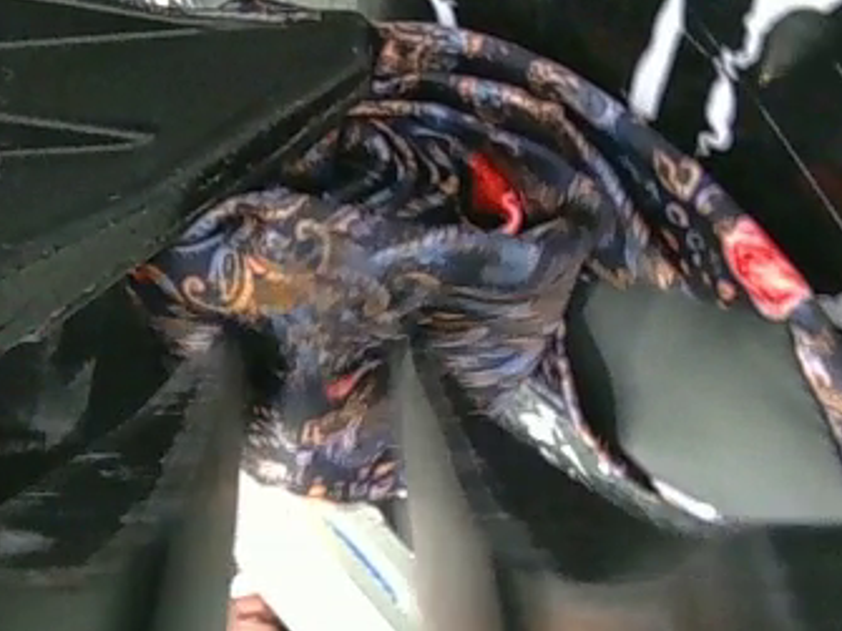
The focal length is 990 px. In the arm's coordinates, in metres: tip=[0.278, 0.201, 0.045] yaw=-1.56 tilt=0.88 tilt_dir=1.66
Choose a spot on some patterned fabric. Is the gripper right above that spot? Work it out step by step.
Patterned fabric: pixel (486, 177)
Spot straight below the gripper: (509, 218)
Error right in the picture ≈ 0.004 m
Error up in the picture ≈ 0.025 m
Picture right, in the arm's axes = (cos(yaw), sin(yaw)) = (cos(-1.56), sin(-1.56)) = (0.011, -1.000)
Picture up, in the arm's axes = (-sin(yaw), cos(yaw)) = (1.000, 0.011)
Move = error right · picture right + error up · picture up = 0.004 · (0.011, -1.000) + 0.025 · (1.000, 0.011) = (0.025, -0.004) m
Target = tip + move = (0.278, 0.201) + (0.025, -0.004) = (0.303, 0.197) m
Length of the move = √(0.025² + (-0.004)²) = 0.025 m
Lined up (within 0.02 m)? 0.025 ≥ 0.02, so no
